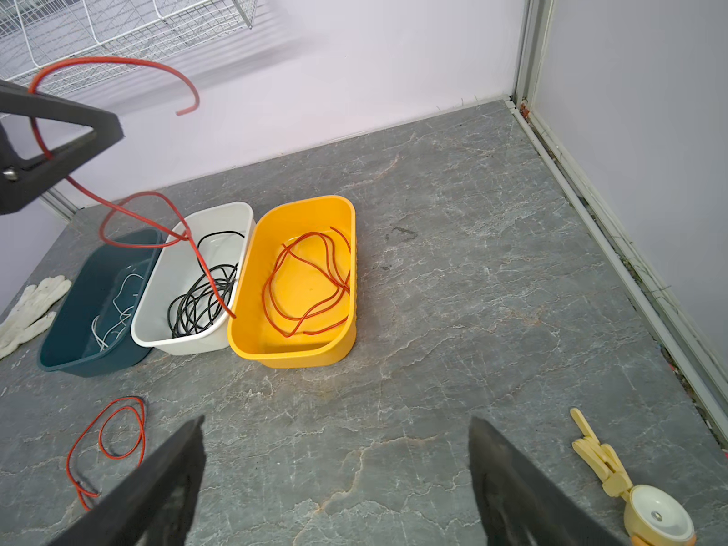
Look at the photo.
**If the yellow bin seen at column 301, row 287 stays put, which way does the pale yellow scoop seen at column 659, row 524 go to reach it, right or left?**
left

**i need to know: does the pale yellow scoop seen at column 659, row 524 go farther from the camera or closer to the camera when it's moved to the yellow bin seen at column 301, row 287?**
farther

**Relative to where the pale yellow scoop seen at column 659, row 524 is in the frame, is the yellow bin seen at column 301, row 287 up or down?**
up

